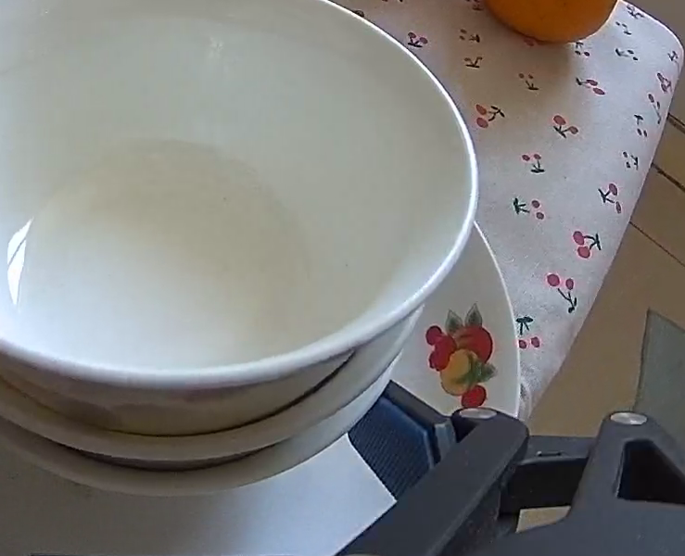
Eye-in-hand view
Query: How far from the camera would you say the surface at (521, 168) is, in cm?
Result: 29.1cm
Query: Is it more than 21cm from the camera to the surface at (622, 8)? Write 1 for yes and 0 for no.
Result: 1
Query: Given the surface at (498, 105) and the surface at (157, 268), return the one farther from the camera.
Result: the surface at (498, 105)
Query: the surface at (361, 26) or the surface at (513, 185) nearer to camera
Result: the surface at (361, 26)
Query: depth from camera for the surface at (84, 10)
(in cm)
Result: 12.8cm
